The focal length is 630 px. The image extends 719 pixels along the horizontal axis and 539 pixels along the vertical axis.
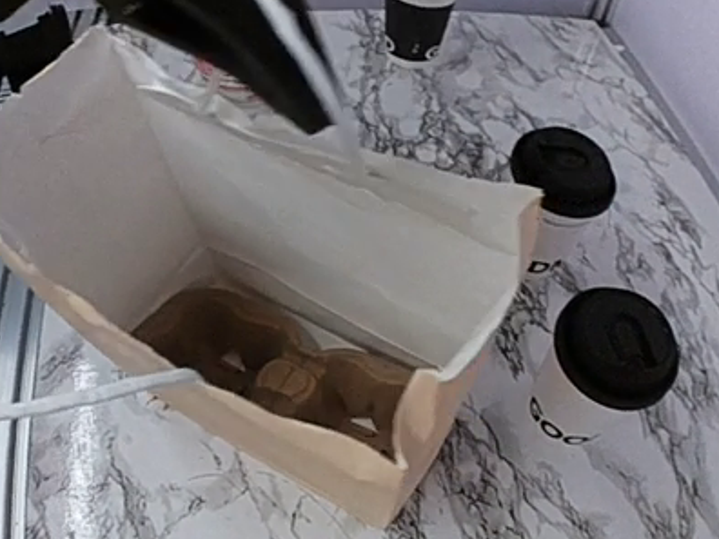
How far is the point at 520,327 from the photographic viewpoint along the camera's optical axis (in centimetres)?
51.5

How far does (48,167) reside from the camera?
266 mm

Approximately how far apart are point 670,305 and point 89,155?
0.51 metres

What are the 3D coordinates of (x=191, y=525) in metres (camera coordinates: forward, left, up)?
(0.394, 0.115, -0.174)

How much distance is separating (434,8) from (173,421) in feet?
1.64

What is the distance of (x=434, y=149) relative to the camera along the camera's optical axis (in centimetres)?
63.6

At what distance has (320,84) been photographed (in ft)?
0.48

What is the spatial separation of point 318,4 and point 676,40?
496mm

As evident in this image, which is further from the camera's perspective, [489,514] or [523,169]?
[523,169]

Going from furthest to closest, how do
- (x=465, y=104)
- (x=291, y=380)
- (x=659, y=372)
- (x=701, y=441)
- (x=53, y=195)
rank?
(x=465, y=104) → (x=701, y=441) → (x=291, y=380) → (x=659, y=372) → (x=53, y=195)

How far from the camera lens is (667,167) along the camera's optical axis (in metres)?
0.66

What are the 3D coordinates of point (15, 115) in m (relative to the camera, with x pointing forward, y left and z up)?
(0.246, 0.154, 0.069)

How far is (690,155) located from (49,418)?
734 mm

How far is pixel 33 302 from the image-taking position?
1.603ft

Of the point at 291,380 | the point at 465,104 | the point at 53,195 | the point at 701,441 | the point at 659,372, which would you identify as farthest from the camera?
the point at 465,104

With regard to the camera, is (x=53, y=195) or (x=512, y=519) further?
(x=512, y=519)

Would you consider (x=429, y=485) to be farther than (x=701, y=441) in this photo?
No

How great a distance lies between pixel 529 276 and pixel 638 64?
466 millimetres

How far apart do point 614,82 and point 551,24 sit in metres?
0.14

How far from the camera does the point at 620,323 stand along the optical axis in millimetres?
378

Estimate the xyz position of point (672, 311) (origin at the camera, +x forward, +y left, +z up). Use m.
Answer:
(0.540, -0.295, -0.038)

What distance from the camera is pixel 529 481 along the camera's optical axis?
43.3 centimetres

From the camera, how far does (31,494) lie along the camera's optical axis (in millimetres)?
391
